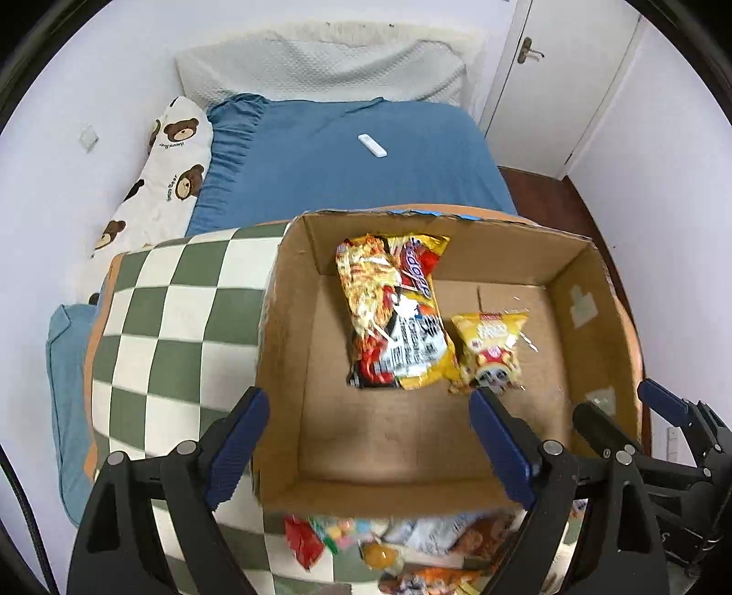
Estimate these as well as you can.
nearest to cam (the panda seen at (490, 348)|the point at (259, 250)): The panda seen at (490, 348).
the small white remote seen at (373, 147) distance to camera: 0.976 metres.
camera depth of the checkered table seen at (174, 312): 0.295 metres.
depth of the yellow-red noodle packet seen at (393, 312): 0.258 metres.
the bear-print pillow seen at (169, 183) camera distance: 0.791 metres.
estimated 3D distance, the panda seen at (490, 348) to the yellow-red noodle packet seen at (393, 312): 0.103 metres.
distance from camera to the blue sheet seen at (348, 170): 0.918 metres.
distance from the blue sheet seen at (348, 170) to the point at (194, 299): 0.775 metres.
